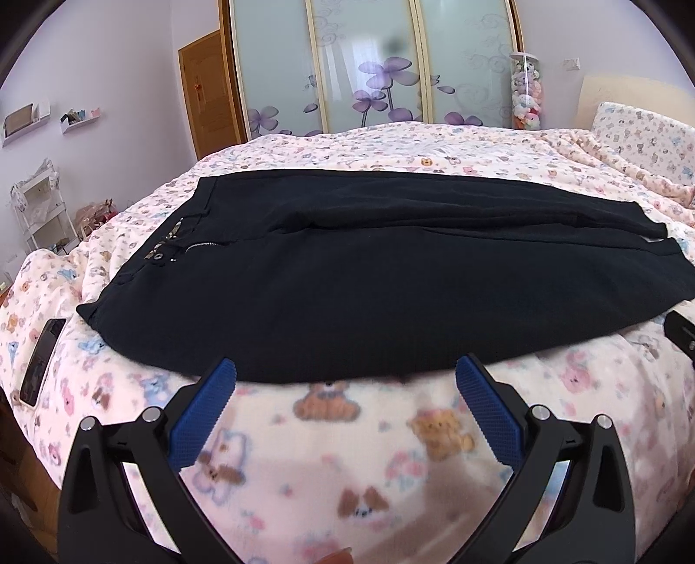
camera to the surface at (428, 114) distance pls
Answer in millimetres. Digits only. 1796
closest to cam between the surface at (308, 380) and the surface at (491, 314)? surface at (308, 380)
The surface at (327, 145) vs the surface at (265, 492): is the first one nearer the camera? nope
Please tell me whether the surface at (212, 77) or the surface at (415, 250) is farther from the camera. surface at (212, 77)
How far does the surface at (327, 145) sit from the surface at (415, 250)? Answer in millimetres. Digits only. 830
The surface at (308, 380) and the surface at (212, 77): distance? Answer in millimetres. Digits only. 3375
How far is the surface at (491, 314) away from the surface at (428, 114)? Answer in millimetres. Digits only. 2231
